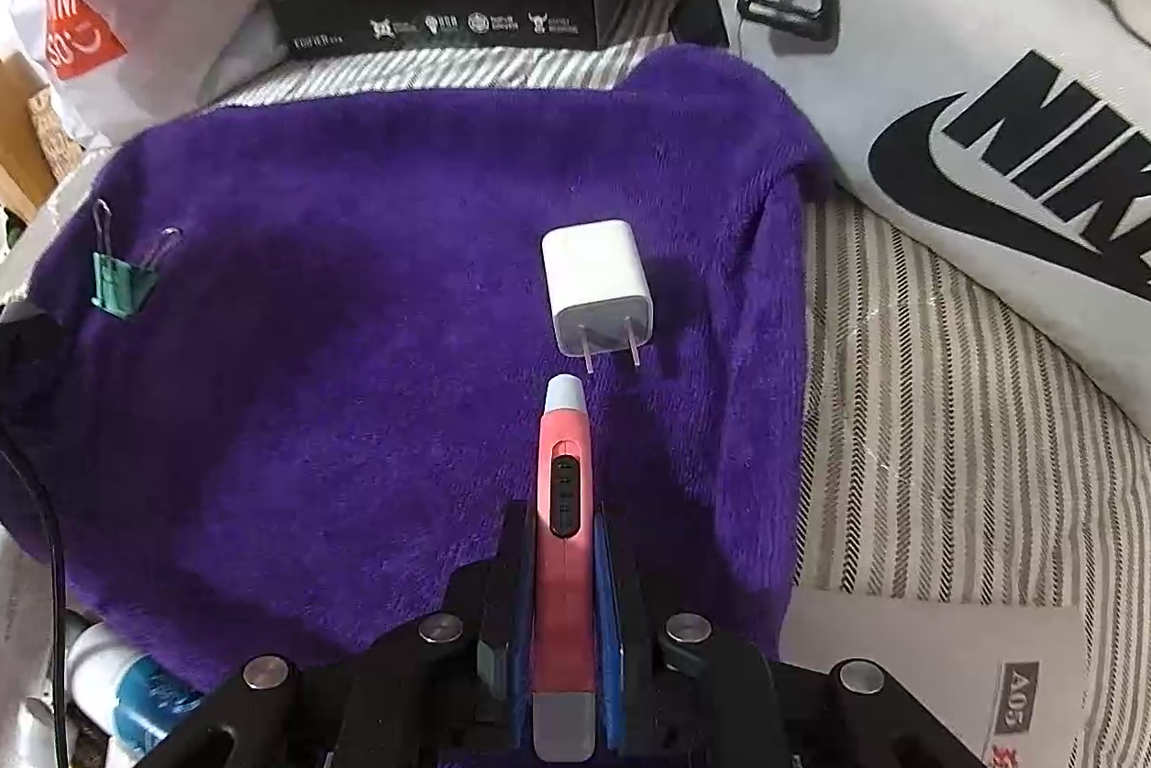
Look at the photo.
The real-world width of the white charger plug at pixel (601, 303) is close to 26 mm.
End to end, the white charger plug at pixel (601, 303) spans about 37 mm.
